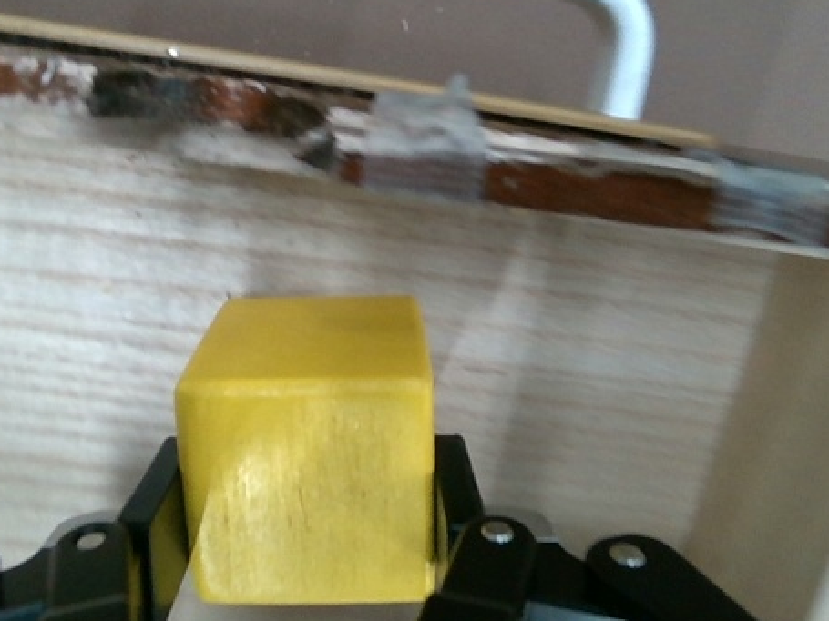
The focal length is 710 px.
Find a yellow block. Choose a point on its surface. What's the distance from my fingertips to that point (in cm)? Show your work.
Where the fingertips would meet: at (313, 468), depth ≈ 16.4 cm
Yellow block: at (305, 392), depth ≈ 13.3 cm
Ahead = object depth − fingertip depth = 13.3 − 16.4 = -3.1 cm
Right of the fingertips ≈ 0.1 cm
Down from the fingertips ≈ -2.6 cm
Total distance = √(ahead² + right² + down²) = √((-3.1)² + 0.1² + (-2.6)²) = 4.0 cm
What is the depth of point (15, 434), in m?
0.191
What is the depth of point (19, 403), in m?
0.188
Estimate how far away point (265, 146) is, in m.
0.118
